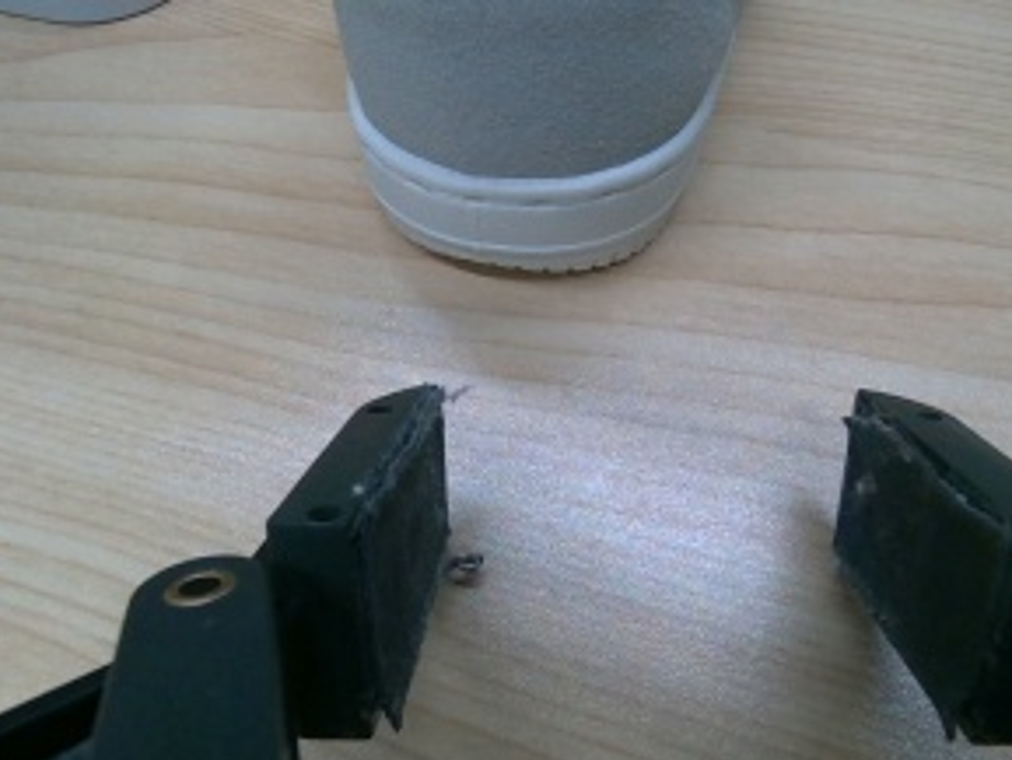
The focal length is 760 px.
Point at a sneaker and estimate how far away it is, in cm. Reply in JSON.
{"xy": [530, 103], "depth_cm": 10.0}
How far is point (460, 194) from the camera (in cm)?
11.4
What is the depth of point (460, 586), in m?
0.10
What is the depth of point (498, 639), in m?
0.10
